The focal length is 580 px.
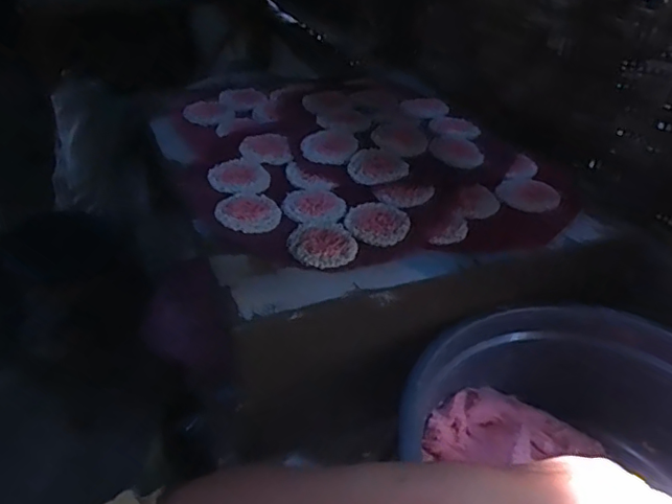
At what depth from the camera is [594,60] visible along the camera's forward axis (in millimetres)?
991

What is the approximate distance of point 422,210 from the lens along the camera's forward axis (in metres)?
0.747

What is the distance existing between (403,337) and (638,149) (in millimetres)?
578

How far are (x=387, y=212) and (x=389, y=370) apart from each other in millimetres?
198

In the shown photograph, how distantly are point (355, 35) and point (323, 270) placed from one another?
1104 mm

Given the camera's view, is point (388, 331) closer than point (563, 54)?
Yes

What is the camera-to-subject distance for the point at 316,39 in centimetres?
195.1

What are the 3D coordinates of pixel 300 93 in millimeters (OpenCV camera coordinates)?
(-62, -273, 1004)

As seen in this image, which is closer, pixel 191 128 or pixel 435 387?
pixel 435 387

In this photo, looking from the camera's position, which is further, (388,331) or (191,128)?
(191,128)

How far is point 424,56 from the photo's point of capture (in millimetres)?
1465

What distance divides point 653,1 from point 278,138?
572 mm

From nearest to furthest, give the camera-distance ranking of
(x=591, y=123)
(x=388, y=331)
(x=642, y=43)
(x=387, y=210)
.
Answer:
(x=388, y=331) → (x=387, y=210) → (x=642, y=43) → (x=591, y=123)

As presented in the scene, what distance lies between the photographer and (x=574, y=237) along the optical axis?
74.2 cm

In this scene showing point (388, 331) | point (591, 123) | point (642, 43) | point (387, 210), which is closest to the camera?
point (388, 331)

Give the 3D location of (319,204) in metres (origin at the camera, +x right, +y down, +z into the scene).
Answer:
(-0.022, -0.061, 0.753)

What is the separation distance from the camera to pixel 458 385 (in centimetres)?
71.4

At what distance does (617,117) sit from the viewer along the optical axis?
991 mm

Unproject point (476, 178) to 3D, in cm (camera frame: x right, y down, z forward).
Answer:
(19.5, -10.3, 83.2)

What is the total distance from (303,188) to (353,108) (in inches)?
9.39

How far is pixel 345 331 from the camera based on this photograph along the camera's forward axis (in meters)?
0.639

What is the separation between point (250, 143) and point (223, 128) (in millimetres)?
87

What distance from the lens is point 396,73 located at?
1.532 m
